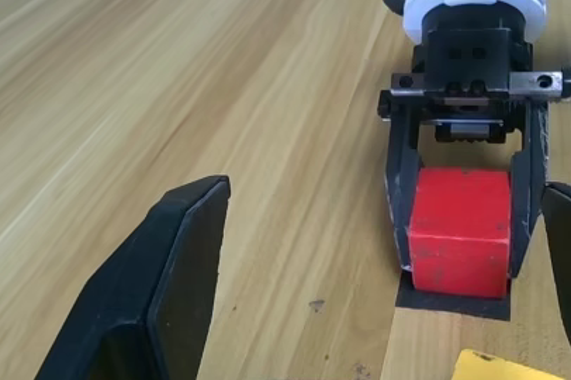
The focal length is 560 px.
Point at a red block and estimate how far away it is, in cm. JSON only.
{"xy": [459, 234], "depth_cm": 21.3}
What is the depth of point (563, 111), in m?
0.328
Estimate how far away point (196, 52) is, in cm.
43.6
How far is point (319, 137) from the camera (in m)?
0.336
